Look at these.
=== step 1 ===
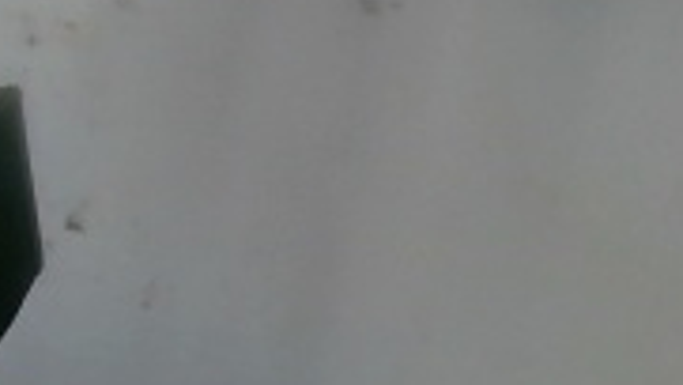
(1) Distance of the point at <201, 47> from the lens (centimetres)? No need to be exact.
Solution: It's about 32 cm away.
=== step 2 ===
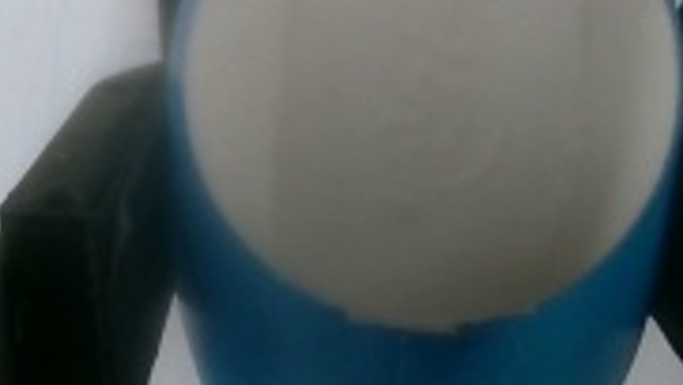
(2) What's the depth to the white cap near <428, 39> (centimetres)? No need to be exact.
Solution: The white cap near <428, 39> sits about 7 cm away.
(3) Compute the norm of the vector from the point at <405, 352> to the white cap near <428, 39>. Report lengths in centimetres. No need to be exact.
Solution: Estimated: 3 cm.
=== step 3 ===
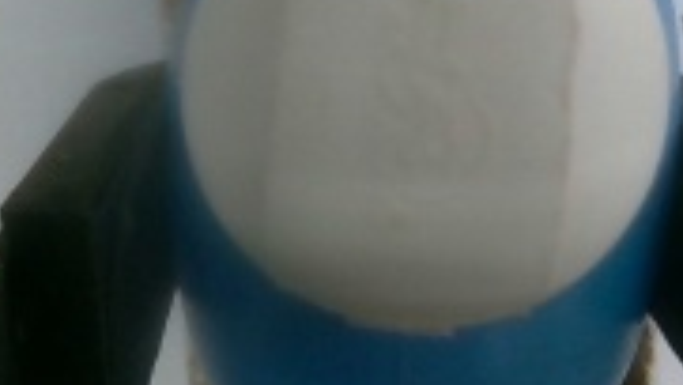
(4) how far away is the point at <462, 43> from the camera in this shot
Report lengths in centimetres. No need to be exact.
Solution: 7 cm from the camera.
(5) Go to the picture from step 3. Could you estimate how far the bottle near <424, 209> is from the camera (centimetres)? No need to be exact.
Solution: Looks like 7 cm.
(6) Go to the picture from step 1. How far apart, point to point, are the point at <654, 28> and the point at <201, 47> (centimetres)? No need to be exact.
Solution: That's roughly 18 cm.
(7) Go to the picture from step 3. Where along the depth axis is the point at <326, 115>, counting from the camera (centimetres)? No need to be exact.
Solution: I'd estimate 7 cm.
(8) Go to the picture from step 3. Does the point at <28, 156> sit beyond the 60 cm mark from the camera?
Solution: No.
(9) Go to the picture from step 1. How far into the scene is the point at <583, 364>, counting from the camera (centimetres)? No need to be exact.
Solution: Roughly 31 cm.
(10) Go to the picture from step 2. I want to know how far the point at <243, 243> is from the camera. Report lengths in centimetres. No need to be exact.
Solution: The point at <243, 243> sits about 8 cm away.
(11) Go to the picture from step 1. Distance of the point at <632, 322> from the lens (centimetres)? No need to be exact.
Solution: The point at <632, 322> sits about 31 cm away.
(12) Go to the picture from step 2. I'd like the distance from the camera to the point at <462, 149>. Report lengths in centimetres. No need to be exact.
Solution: About 7 cm from the camera.
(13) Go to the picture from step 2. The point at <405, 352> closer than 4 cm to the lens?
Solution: No.
